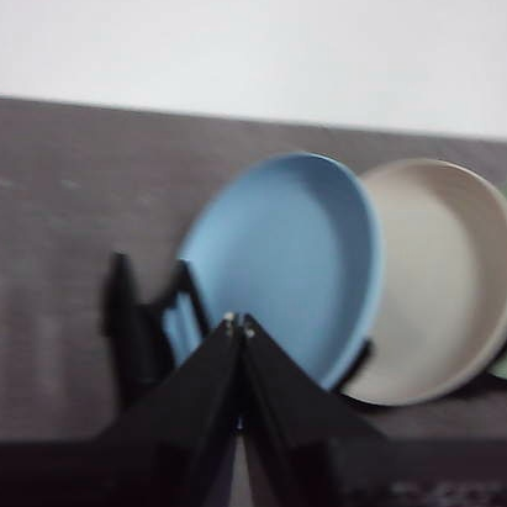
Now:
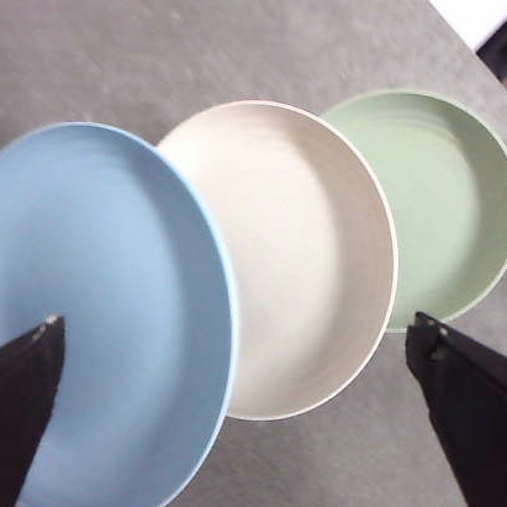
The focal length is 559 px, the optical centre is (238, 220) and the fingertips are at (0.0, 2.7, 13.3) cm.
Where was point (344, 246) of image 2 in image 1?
[487, 271]
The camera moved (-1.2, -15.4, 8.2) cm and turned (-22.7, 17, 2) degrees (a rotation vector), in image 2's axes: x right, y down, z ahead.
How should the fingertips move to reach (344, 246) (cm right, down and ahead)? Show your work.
Same point in image 1: (487, 271)
Lens distortion: small
With the camera's turn undone = (487, 271) rotated by (22.7, -17, -2) degrees = (309, 42)
Parallax in y = 42 - 246 = -204 px
Pixels from centre = 42 - 220 = -178 px
Depth = (focal length · move down - pixels from centre · move ahead) / parallax = (559 · (-15.4) - (-178) · 8.2) / (-204) = (-8608.6 - (-1459.6)) / (-204) = -7149 / (-204) = 35.0 cm
Right of the camera = (x - centre x) · depth / focal length = (344 - 238) · 35.0 / 559 = 6.6 cm
Down from the camera = (y - centre y) · depth / focal length = (246 - 220) · 35.0 / 559 = 1.6 cm
Offset = (right, down, depth) - fingertips = (6.6, 1.6, 35.0) - (0.0, 2.7, 13.3) = (6.6, -1.1, 21.7) cm
Between the fingers? no
